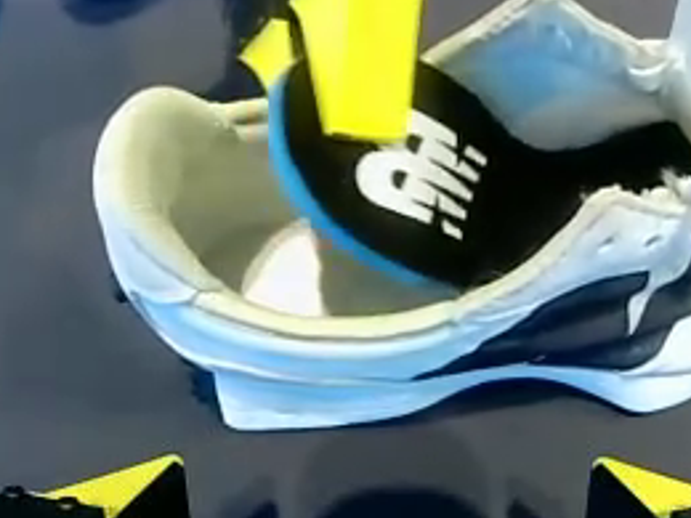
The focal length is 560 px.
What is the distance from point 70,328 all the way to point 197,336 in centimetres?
12.6

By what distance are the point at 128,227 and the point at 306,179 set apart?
4.0 cm

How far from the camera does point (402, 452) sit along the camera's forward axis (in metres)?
0.196

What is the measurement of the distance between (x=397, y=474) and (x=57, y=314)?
164mm

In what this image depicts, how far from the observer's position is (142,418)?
0.209 m

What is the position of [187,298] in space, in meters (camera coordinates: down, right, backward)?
(0.009, -0.036, -0.124)

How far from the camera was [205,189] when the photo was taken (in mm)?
153

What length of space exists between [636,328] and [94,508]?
0.478 feet

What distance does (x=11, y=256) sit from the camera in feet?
0.807

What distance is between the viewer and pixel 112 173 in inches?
4.42

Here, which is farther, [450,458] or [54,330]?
[54,330]

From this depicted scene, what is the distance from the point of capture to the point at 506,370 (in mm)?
182

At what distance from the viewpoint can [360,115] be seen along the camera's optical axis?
0.116 m

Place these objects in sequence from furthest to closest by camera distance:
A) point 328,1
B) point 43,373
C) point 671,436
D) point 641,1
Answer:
point 641,1, point 43,373, point 671,436, point 328,1

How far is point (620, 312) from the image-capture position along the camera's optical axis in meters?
0.143

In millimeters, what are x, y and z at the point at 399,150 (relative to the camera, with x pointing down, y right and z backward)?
(-26, 13, -129)

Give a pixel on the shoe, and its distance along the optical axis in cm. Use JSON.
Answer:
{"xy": [407, 367], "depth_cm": 14.3}

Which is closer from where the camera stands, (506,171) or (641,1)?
(506,171)
